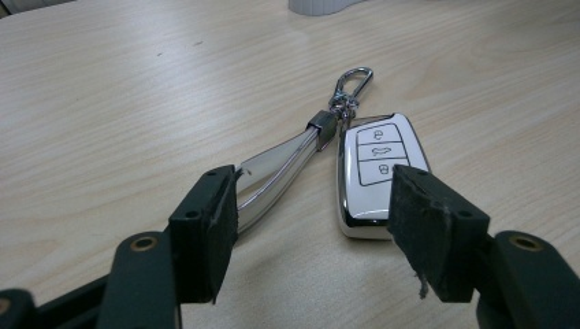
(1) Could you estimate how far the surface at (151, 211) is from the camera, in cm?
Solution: 14.4 cm
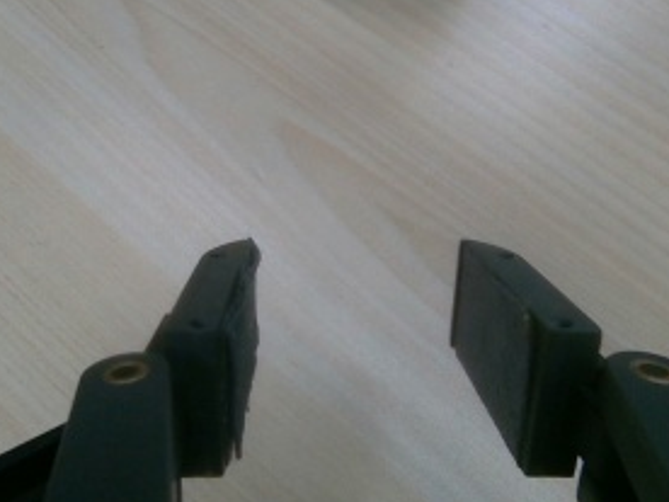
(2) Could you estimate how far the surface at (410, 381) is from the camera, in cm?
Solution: 15.7 cm
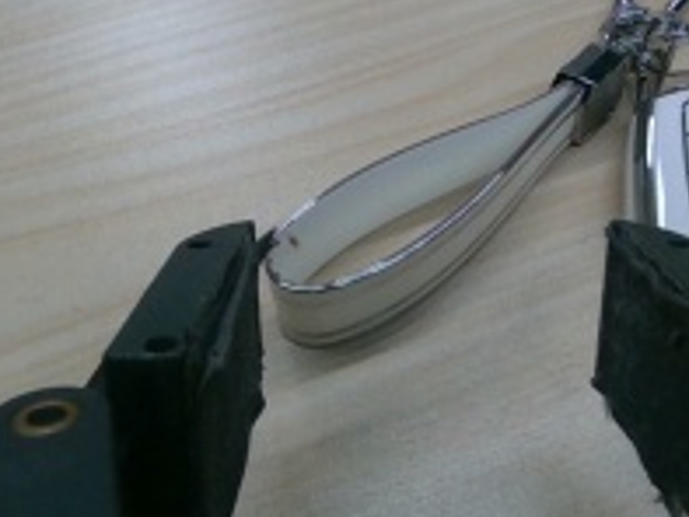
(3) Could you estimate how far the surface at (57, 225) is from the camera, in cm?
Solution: 15.9 cm
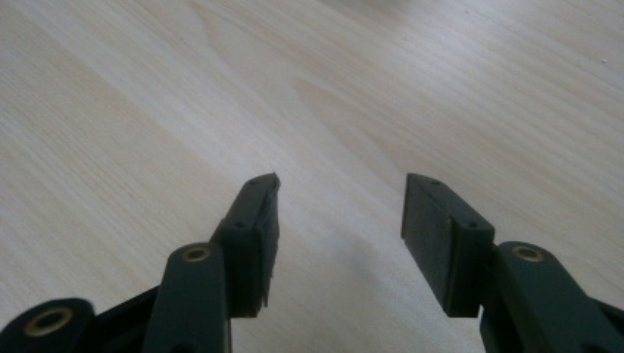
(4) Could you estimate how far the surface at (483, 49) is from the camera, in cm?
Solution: 18.9 cm
